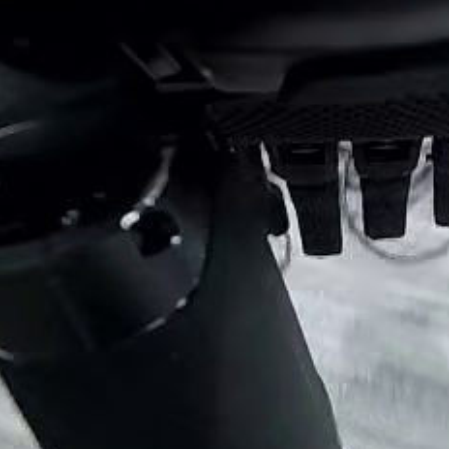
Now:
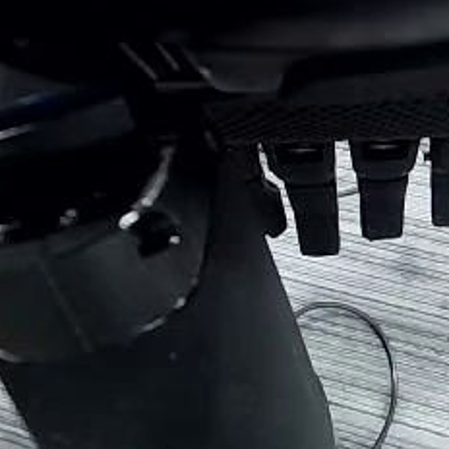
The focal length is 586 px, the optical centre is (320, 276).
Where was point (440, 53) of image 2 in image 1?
on the gripper
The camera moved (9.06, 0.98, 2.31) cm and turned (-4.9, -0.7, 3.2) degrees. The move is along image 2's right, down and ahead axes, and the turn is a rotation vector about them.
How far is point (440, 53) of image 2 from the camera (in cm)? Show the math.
Same point in image 1: it moves with the camera, so can't triangulate
Estimated depth ≈ 5.6 cm
